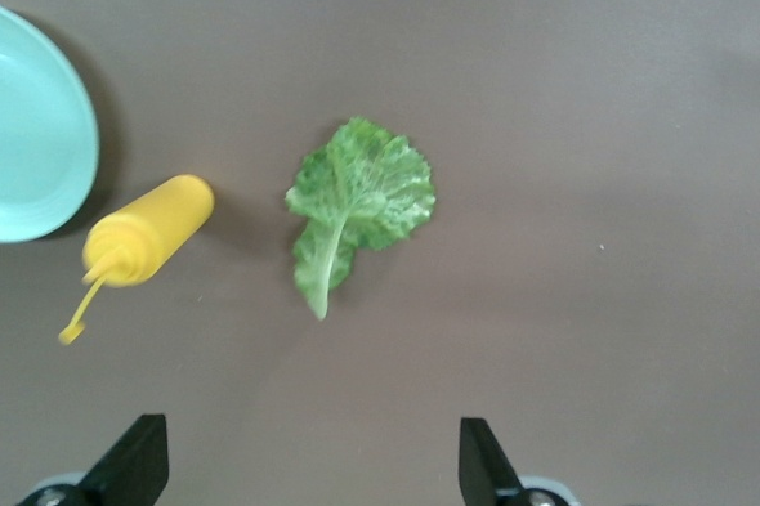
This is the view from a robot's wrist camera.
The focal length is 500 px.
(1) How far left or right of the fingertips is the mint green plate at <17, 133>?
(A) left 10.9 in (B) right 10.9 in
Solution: A
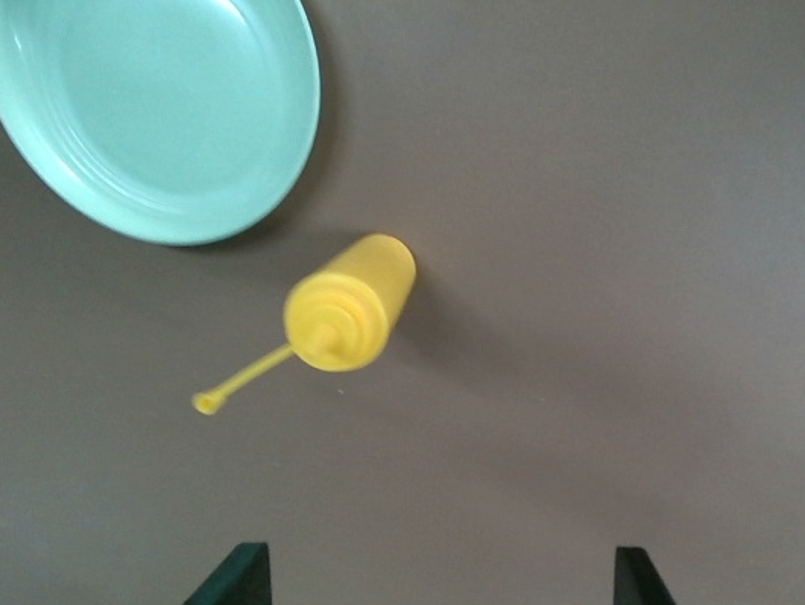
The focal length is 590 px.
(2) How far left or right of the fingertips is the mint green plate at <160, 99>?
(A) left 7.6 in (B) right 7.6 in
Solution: A
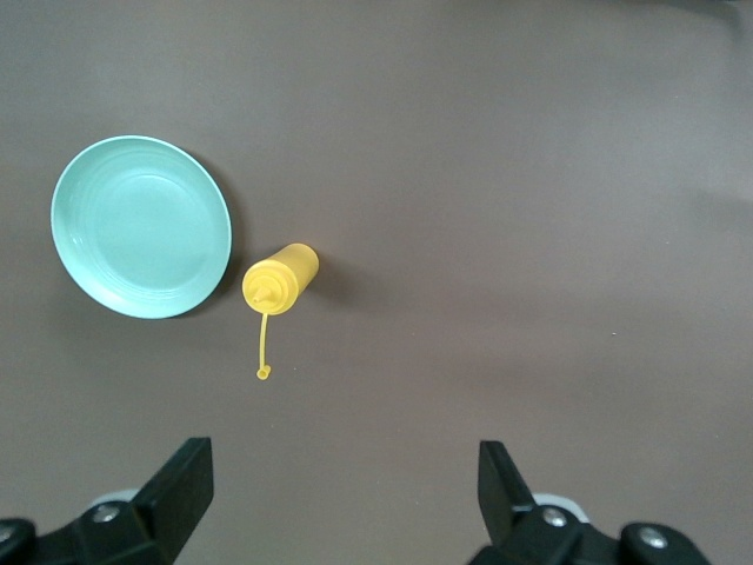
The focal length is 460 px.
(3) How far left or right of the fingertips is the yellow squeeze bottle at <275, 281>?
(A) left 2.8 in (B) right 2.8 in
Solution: A
